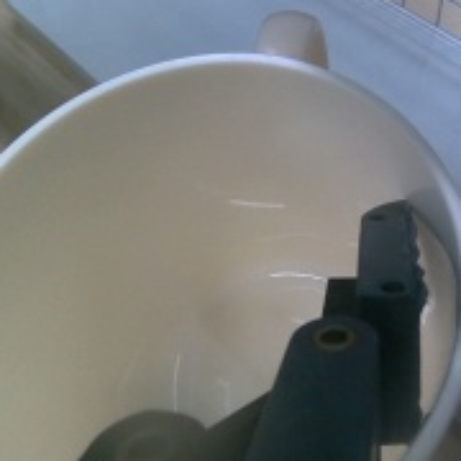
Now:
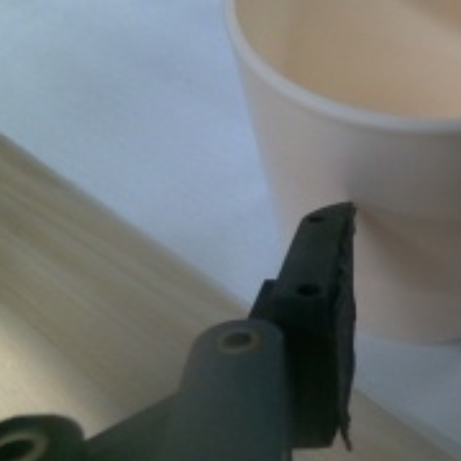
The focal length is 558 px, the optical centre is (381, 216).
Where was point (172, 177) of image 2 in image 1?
hidden
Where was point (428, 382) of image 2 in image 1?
hidden
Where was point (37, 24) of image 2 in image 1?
out of view
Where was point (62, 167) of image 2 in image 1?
hidden
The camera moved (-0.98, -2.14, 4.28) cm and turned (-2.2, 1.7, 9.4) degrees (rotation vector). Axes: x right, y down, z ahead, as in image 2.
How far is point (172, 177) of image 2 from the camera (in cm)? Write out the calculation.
Same point in image 1: hidden, so can't triangulate
Depth ≈ 20.2 cm
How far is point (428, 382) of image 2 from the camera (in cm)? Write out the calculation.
Same point in image 1: hidden, so can't triangulate
Depth ≈ 15.4 cm
